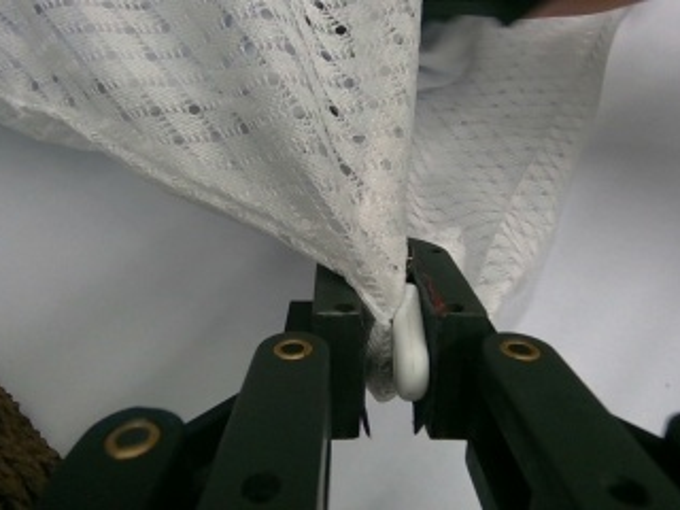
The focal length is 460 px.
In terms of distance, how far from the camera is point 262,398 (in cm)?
5.9

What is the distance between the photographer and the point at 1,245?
14.9cm

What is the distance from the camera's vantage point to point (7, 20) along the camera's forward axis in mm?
100

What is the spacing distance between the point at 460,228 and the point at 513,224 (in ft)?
0.072

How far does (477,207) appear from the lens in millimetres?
172

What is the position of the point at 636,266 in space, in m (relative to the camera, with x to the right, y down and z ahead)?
(0.115, 0.005, 0.180)

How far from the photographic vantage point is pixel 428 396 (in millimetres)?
78

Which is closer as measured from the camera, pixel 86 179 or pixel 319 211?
pixel 319 211

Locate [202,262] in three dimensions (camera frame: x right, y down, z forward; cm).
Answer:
(-4.7, 0.3, 15.6)

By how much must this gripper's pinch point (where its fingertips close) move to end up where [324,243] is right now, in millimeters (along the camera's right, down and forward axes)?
(-11, -10, -28)

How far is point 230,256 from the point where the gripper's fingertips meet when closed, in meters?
0.065

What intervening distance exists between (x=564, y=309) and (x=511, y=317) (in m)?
0.022

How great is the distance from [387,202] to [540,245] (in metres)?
0.110

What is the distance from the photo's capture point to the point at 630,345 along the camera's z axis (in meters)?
0.167

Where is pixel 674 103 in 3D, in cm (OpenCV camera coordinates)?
(15.7, -7.1, 21.7)

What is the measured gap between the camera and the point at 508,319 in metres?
0.164

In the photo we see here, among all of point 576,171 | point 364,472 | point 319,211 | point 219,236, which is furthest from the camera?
point 576,171

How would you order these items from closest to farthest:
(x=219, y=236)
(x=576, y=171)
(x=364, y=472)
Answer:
(x=364, y=472) → (x=219, y=236) → (x=576, y=171)

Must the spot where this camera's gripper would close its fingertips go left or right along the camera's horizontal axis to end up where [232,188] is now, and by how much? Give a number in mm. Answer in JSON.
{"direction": "left", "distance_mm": 29}

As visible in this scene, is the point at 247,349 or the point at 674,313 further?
the point at 674,313

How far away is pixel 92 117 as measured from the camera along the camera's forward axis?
0.098 metres

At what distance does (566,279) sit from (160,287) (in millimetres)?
146

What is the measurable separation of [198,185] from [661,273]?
179mm

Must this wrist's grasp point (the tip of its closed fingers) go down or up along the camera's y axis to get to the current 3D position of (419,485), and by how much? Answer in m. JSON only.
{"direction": "down", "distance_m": 0.063}

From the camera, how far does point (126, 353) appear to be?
0.142m

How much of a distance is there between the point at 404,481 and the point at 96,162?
0.150m

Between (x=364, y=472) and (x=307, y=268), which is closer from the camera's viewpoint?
(x=364, y=472)
